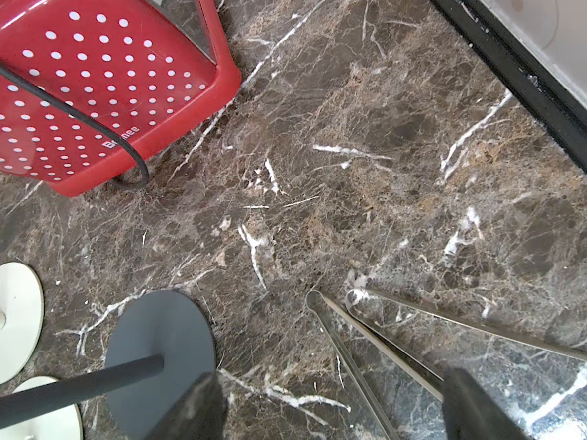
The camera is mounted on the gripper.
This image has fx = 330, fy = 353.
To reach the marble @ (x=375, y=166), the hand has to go right.
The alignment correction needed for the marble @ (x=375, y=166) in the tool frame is 4.0 cm to the right and 3.2 cm down.
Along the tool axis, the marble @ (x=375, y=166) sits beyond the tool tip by 24.4 cm.
